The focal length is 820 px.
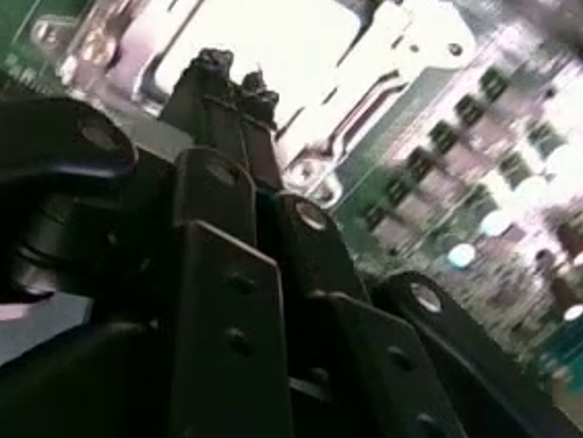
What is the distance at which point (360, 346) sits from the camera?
0.313 feet

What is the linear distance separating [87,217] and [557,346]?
0.225m

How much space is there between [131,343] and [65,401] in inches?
0.50

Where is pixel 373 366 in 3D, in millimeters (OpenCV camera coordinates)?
(8, 16, 92)

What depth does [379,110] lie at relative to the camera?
0.231 metres

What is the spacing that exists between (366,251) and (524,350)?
0.238ft

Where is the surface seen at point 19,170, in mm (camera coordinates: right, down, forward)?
(-33, -6, 95)

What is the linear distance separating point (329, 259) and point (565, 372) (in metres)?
0.205

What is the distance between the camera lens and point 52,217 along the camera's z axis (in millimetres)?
103

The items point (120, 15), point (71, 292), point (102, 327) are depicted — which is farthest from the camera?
point (120, 15)

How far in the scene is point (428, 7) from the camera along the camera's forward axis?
0.219 metres

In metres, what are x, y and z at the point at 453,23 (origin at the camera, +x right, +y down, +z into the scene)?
(0.042, -0.052, 0.224)

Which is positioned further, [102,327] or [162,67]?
[162,67]

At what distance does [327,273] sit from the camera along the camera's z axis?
0.113 metres

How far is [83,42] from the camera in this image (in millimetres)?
207

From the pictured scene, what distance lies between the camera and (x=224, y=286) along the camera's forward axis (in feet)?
0.299

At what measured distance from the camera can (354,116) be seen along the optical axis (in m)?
0.232

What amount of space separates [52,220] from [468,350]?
5.8 centimetres

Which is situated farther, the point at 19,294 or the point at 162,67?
the point at 162,67

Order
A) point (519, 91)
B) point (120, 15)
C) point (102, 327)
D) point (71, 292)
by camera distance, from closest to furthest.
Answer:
1. point (102, 327)
2. point (71, 292)
3. point (120, 15)
4. point (519, 91)

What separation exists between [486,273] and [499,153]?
0.045 metres

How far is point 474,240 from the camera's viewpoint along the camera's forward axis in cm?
26.5
